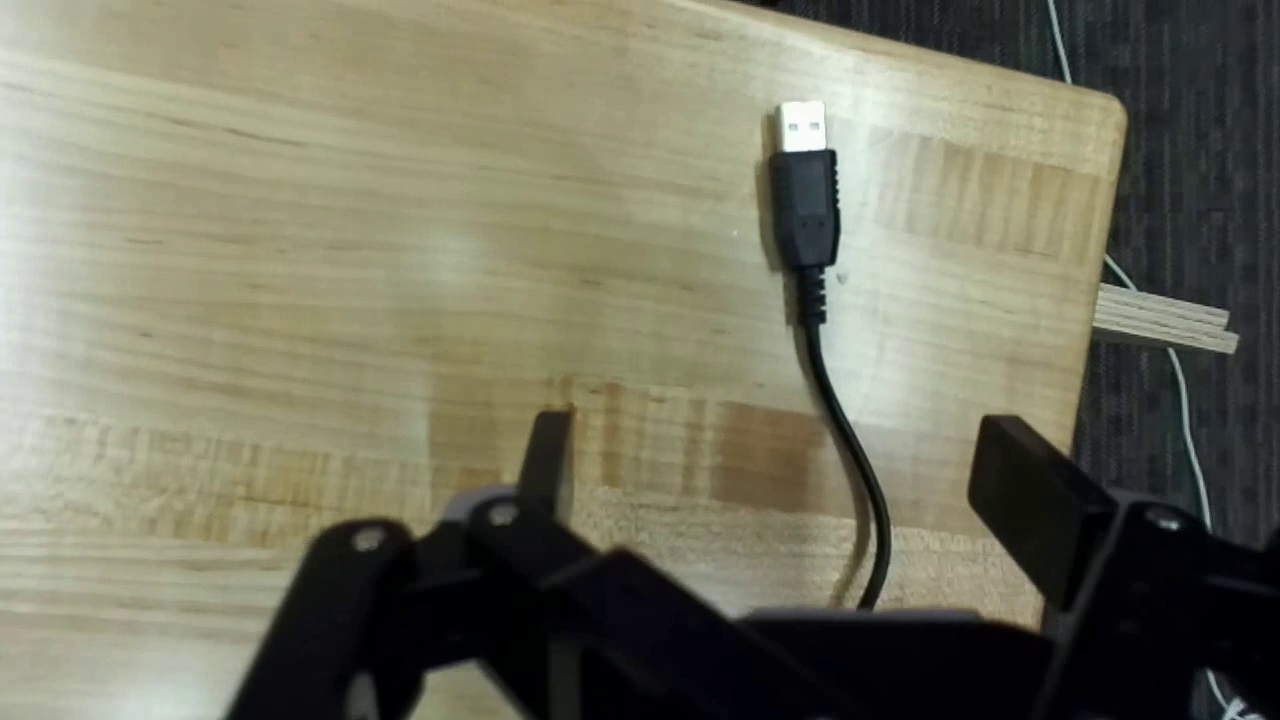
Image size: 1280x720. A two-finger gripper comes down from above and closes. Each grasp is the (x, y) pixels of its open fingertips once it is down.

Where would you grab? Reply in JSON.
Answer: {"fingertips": [[711, 268], [902, 238]]}

